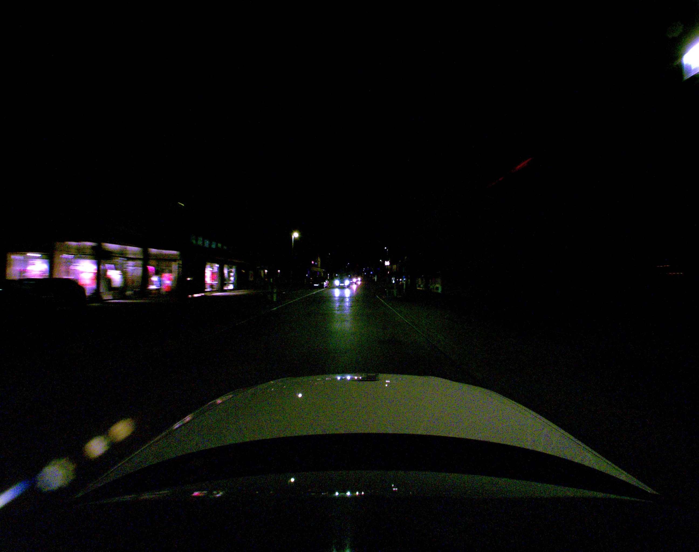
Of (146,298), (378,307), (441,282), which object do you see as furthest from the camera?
(441,282)

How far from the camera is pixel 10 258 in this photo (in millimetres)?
14450

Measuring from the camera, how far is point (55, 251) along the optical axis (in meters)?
14.2

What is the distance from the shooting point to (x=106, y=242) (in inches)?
568

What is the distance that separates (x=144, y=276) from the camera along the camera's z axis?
16.9 metres

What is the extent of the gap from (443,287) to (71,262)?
23.9 meters

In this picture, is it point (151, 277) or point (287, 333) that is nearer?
point (287, 333)

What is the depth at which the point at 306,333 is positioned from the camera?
7.15m

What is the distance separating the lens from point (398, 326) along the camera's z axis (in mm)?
8126

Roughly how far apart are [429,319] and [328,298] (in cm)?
1042

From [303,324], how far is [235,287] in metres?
18.9

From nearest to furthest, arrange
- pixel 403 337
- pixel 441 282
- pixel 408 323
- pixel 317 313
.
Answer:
1. pixel 403 337
2. pixel 408 323
3. pixel 317 313
4. pixel 441 282

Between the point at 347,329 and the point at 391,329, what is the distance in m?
1.28

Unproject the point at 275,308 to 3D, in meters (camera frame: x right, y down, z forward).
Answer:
(-3.83, 1.65, 12.75)

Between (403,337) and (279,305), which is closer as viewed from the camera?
(403,337)

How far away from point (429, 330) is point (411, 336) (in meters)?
0.71

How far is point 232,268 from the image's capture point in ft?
79.7

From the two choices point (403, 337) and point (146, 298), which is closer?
point (403, 337)

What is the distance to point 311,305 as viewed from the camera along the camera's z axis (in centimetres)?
1440

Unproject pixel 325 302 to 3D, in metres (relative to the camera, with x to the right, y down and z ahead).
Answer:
(-1.73, 1.67, 15.94)

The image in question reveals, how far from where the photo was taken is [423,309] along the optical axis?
39.1 ft

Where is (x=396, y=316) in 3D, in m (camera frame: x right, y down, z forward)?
(1.66, 1.62, 10.32)

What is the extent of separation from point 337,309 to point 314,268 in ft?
121
